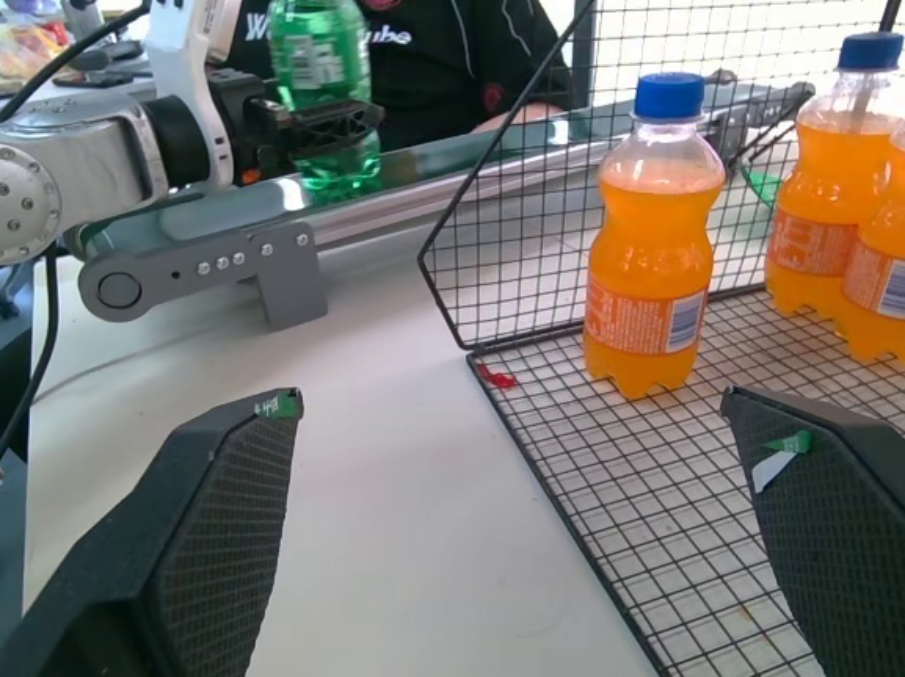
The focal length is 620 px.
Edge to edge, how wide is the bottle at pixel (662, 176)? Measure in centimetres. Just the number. 4.9
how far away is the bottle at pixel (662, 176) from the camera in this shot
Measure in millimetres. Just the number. 277
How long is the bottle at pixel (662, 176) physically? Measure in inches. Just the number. 6.2
